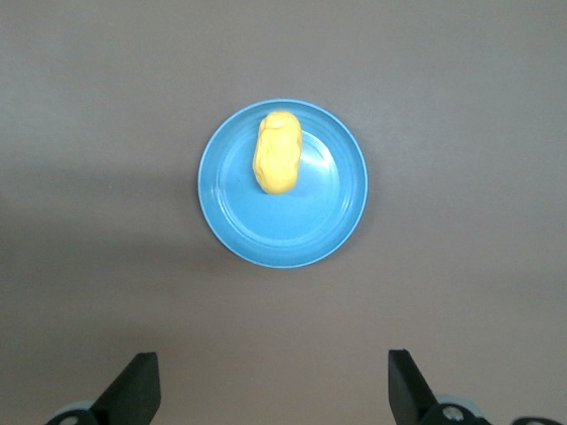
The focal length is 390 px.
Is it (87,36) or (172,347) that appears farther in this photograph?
(172,347)

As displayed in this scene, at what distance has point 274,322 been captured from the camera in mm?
502

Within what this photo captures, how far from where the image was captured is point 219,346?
0.507 meters

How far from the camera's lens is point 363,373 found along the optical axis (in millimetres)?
510

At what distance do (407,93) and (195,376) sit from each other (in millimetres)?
447

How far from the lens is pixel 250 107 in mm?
440

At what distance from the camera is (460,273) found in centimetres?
49.1

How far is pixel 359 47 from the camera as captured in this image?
0.455 meters

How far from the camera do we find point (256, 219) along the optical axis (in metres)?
0.477

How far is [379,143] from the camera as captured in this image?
0.469m

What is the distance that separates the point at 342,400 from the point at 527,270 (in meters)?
0.297

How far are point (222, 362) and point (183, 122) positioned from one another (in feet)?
1.010

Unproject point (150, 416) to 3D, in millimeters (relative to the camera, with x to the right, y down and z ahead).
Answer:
(-48, 74, 142)

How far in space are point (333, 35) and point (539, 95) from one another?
0.260 metres

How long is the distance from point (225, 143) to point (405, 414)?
1.252ft

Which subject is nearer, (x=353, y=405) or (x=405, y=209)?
(x=405, y=209)

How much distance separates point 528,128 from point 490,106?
55mm

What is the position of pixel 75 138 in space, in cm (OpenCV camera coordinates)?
(-24.8, -8.8, 47.3)

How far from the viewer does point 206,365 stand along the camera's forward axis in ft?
1.674

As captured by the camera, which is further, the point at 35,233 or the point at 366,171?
the point at 35,233

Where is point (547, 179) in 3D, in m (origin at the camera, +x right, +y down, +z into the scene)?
(0.331, -0.041, 0.473)
